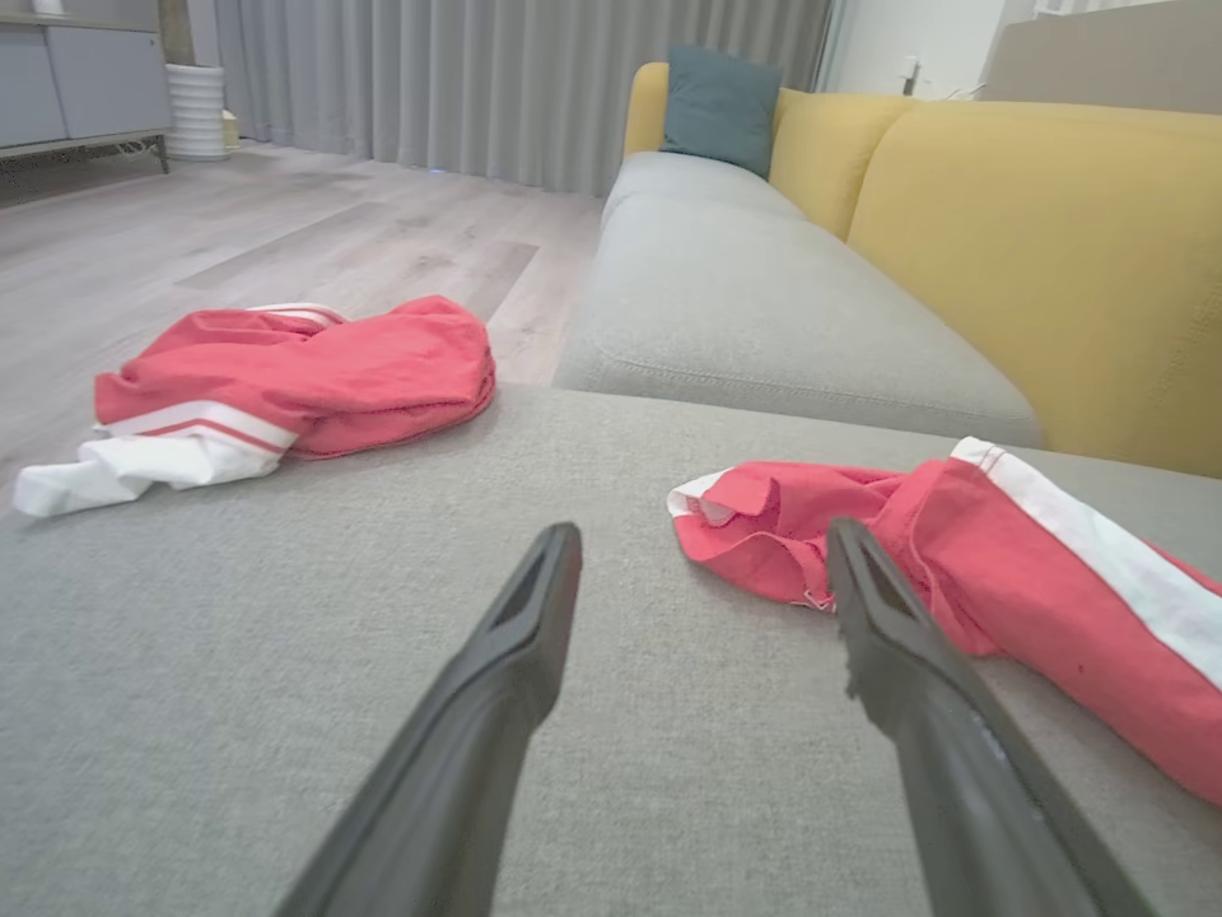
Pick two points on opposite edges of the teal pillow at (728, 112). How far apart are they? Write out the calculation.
Actual span ≈ 42.9 cm
Endpoints: (668, 104), (772, 118)
Span in pixels = √((772 − 668)² + (118 − 104)²) = 105 px
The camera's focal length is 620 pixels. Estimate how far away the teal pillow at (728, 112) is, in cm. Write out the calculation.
Distance from the camera = focal length × actual span / span in pixels = 620 × 42.9 / 105 = 253.3 cm
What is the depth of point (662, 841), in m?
0.19
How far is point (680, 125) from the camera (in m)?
2.47
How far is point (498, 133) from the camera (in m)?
3.29
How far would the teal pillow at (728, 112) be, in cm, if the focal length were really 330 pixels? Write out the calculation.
Distance from the camera = focal length × actual span / span in pixels = 330 × 42.9 / 105 = 134.8 cm
